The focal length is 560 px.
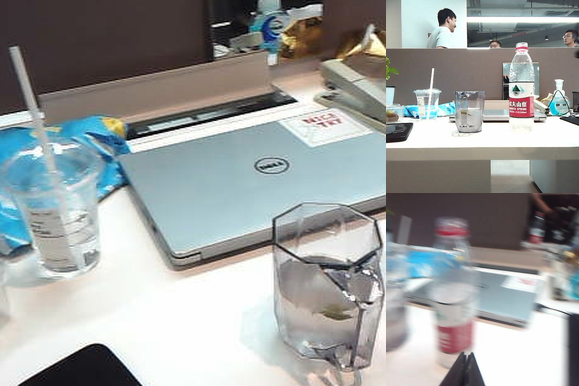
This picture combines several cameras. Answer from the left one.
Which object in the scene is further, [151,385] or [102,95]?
[102,95]

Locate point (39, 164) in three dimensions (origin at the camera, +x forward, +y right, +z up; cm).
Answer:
(50.9, -13.8, 2.5)

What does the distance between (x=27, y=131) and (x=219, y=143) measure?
257mm

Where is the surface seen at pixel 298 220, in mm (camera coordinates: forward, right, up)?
(433, 83, -21)

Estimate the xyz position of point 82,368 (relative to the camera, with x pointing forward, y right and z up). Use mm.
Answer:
(427, -85, -134)

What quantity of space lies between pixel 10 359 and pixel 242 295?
0.20m

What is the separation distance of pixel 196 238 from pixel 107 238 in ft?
0.34

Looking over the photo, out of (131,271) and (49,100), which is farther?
(49,100)

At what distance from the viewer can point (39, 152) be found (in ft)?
1.72

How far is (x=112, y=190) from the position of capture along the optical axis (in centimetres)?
66.9

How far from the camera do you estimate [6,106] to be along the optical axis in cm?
82.6

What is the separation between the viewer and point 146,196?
0.61 metres

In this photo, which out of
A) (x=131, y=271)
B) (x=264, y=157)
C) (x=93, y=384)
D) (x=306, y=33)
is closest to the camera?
(x=93, y=384)

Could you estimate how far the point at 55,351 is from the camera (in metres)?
0.46

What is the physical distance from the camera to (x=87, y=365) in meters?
0.43

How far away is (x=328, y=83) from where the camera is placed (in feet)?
2.89

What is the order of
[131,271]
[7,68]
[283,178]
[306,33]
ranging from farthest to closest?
[306,33] > [7,68] > [283,178] > [131,271]

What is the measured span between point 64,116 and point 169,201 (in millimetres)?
297

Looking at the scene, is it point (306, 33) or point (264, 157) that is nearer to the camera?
point (264, 157)

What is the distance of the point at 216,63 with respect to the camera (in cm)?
87.4

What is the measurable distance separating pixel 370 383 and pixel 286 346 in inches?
2.73

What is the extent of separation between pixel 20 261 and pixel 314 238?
298 millimetres

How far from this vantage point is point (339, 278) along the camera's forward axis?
0.37 meters
